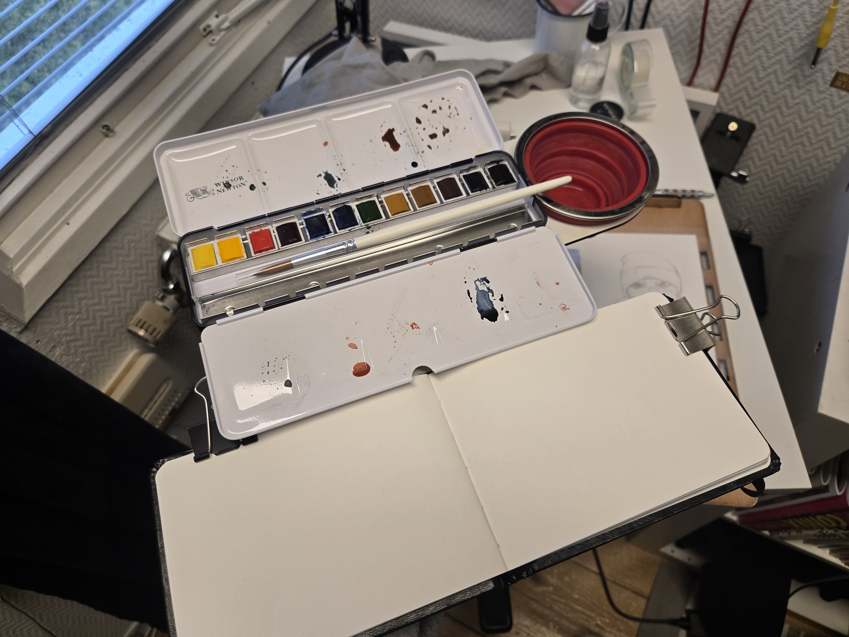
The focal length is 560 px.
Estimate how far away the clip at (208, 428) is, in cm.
30.5
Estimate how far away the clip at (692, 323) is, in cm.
32.6
